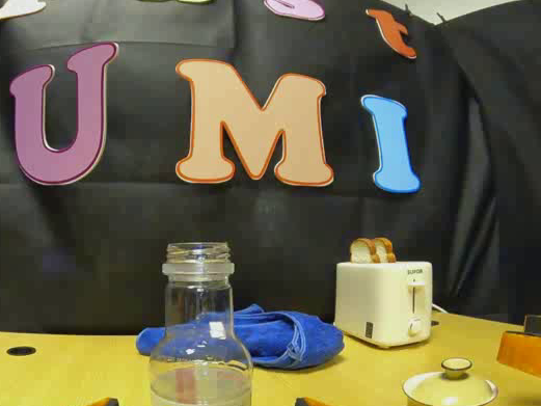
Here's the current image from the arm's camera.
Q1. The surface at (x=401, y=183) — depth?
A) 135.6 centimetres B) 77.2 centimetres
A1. B)

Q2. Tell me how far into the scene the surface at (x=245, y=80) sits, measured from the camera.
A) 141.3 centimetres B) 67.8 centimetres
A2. B)

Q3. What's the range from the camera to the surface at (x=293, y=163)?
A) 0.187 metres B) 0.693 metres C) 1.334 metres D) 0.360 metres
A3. B)

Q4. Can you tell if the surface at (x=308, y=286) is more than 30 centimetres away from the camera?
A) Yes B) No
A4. A)

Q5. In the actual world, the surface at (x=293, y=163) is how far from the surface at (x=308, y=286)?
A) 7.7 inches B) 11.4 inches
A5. B)

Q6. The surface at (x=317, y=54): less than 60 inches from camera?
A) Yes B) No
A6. A)

